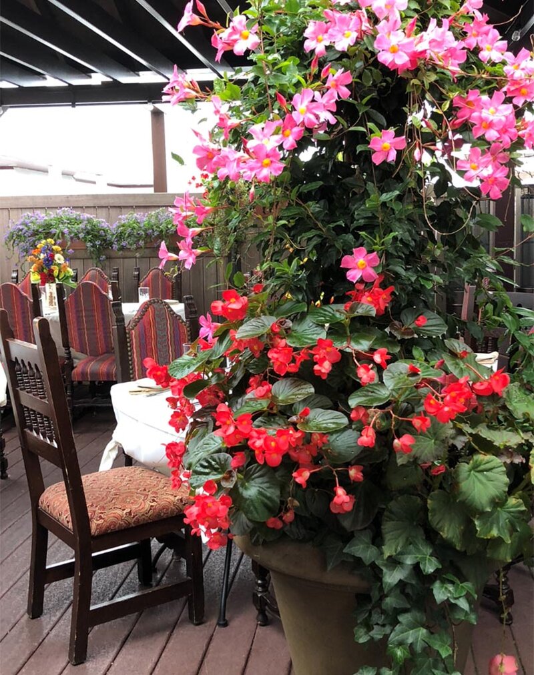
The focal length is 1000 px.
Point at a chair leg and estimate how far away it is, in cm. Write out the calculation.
Pixel: (81, 607)
Endpoints: (77, 664), (83, 551)
Size in the image = sqrt((83 - 77)^2 + (664 - 551)^2) = 113 px
Actual size: about 44.7 cm
Distance from the camera = focal length * actual size / size in the image = 1000 * 44.7 / 113 = 395.6 cm
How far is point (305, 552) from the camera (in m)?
3.33
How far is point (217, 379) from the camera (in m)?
3.40
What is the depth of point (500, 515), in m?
3.22
